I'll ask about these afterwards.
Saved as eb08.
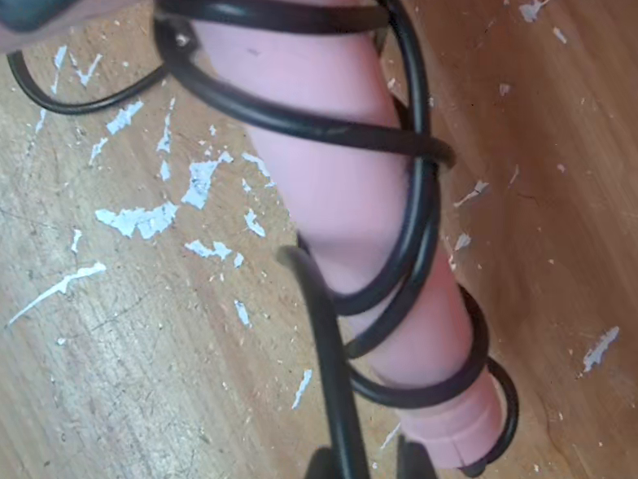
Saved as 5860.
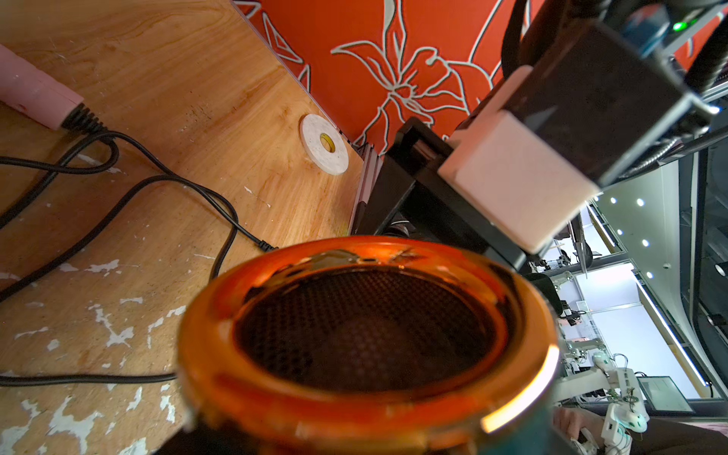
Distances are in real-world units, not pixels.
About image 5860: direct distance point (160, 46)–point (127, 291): 28.6 centimetres
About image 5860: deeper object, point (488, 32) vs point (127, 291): Point (488, 32)
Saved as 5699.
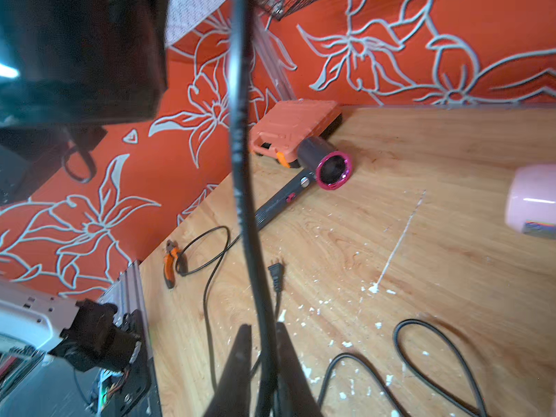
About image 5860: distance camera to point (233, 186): 33.2 centimetres
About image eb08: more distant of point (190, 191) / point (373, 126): Point (190, 191)
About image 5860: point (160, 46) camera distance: 32.0 centimetres
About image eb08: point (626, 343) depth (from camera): 28.6 centimetres
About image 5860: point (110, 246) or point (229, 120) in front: Point (110, 246)
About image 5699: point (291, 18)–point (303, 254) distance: 58.4 centimetres
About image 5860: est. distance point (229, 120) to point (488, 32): 50.8 centimetres
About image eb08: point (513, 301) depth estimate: 28.5 centimetres
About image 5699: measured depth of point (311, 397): 6.3 centimetres
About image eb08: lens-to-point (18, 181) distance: 28.0 centimetres
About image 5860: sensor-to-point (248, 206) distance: 34.0 centimetres
